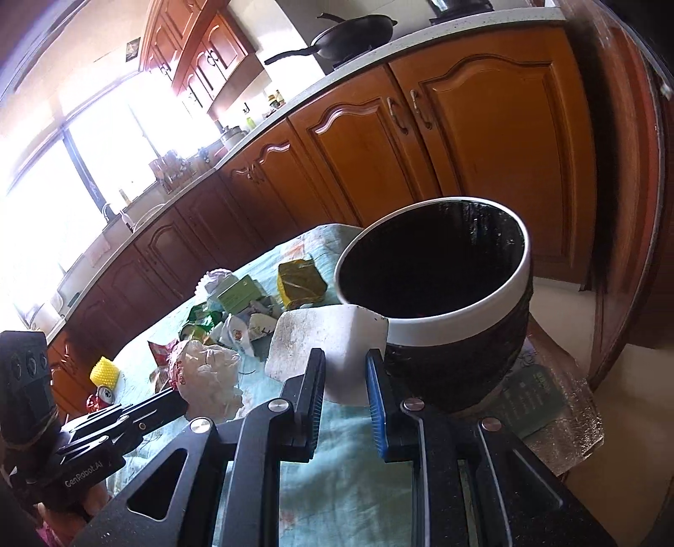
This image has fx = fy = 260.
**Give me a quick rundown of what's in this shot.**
A black gripper is in the foreground with a white block between its jaws, right by a bin with a black liner. To the left there's a pile of crumpled wrappers and other litter on a cloth, with a second gripper over it. Behind that is a kitchen with wooden cabinets, a counter with a pan on it, and bright windows.

**What depth would a depth sensor at the camera report for the white foam block located at (332, 345)?**
~119 mm

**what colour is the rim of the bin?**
The bin's rim is white.

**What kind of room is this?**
A kitchen

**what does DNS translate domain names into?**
IP addresses

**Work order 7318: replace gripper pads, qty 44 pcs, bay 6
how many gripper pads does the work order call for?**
44 pcs

